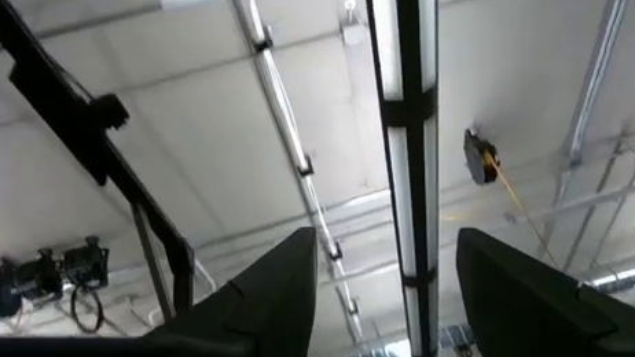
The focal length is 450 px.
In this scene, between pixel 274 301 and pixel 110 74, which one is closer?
pixel 274 301

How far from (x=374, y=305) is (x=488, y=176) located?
1.83 meters

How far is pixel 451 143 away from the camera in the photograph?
2.76 m

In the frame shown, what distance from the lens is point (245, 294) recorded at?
0.07 meters

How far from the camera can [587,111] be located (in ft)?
9.02

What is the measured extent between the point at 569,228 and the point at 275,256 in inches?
169.23

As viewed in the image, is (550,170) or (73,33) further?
(550,170)

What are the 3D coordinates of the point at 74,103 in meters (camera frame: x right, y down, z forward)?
(-0.384, -0.119, 0.720)

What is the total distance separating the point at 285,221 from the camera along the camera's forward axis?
2.99 meters

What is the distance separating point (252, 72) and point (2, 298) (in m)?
2.04

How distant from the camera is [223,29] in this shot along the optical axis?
1943 millimetres

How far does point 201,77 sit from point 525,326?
85.76 inches

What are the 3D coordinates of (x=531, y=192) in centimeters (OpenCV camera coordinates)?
(164.4, 11.1, 332.2)

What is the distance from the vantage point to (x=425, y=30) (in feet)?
4.02

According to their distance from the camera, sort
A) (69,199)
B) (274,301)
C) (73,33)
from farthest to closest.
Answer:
(69,199), (73,33), (274,301)

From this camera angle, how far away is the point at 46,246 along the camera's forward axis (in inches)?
111.24

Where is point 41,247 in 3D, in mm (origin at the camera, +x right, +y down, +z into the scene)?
(-1696, 427, 2827)

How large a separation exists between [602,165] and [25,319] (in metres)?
4.30

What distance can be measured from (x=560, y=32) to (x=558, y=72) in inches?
11.00

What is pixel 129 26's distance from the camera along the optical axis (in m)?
1.87

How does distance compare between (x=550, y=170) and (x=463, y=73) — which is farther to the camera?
(x=550, y=170)

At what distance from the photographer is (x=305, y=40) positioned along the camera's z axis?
2063mm

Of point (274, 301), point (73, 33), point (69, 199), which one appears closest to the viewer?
point (274, 301)
